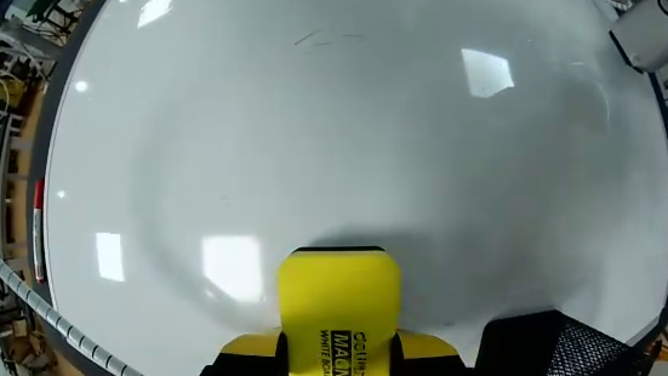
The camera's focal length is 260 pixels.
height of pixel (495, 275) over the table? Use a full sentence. Pixel (495, 275) is 0.0 cm above the table.
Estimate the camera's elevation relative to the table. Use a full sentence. The camera is 13.3 cm above the table.
